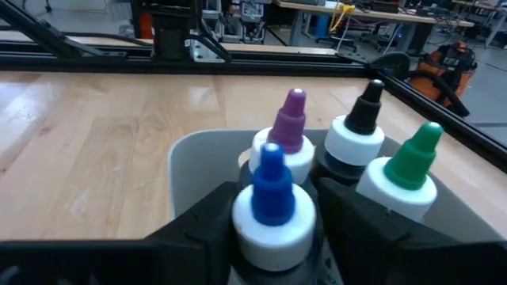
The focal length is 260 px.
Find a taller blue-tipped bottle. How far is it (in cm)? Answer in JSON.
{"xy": [273, 207], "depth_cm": 7.6}
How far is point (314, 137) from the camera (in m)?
0.16
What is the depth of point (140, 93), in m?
0.34
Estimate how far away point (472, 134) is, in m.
0.32
